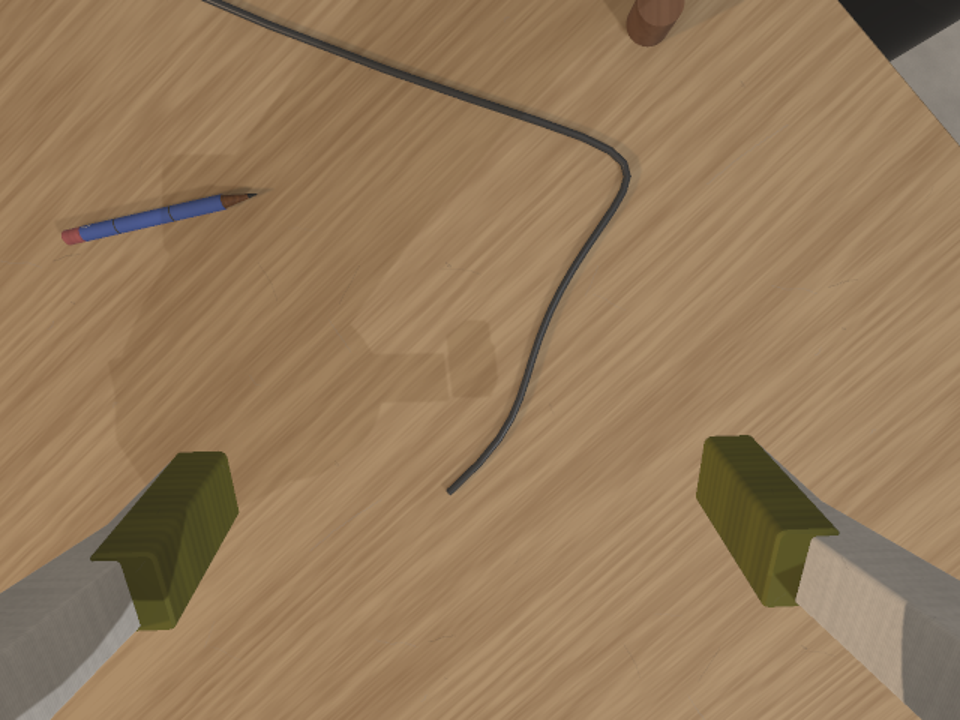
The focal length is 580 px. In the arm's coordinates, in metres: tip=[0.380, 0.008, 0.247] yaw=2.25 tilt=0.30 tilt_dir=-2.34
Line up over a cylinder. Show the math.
Cylinder: at (653, 20)
Where the gripper would land: (479, 372)
Offset right in the picture ≈ 0.086 m
Offset up in the picture ≈ 0.166 m
Picture right, in the arm's axes = (cos(yaw), sin(yaw)) = (cos(2.25), sin(2.25)) = (-0.628, 0.778)
Picture up, in the arm's axes = (-sin(yaw), cos(yaw)) = (-0.778, -0.628)
Move = offset right × picture right + offset up × picture up = 0.086 × (-0.628, 0.778) + 0.166 × (-0.778, -0.628) = (-0.183, -0.037) m
Goal = tip + move = (0.380, 0.008) + (-0.183, -0.037) = (0.197, -0.029) m
Length of the move = √((-0.183)² + (-0.037)²) = 0.187 m
Already lined up (within 0.02 m)? 0.187 ≥ 0.02, so no
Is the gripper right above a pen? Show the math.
Pen: at (152, 218)
Where the gripper would land: (479, 372)
Offset right in the picture ≈ -0.164 m
Offset up in the picture ≈ 0.084 m
Picture right, in the arm's axes = (cos(yaw), sin(yaw)) = (cos(2.25), sin(2.25)) = (-0.628, 0.778)
Picture up, in the arm's axes = (-sin(yaw), cos(yaw)) = (-0.778, -0.628)
Move = offset right × picture right + offset up × picture up = -0.164 × (-0.628, 0.778) + 0.084 × (-0.778, -0.628) = (0.038, -0.180) m
Goal = tip + move = (0.380, 0.008) + (0.038, -0.180) = (0.418, -0.172) m
Length of the move = √(0.038² + (-0.180)²) = 0.184 m
Lined up (within 0.02 m)? 0.184 ≥ 0.02, so no
